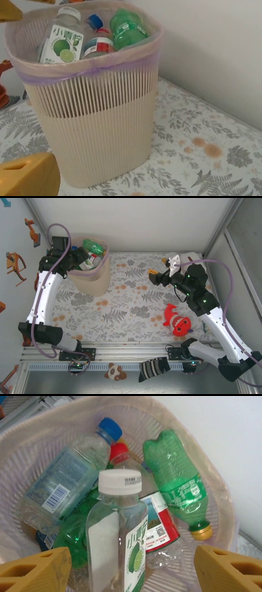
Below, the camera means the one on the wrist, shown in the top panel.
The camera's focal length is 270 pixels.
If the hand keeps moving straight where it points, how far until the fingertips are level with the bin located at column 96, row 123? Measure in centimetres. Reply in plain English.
The bin located at column 96, row 123: 28.8 cm.
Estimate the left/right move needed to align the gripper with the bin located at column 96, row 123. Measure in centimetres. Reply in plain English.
Roughly 11.9 cm to the left for the bin located at column 96, row 123.
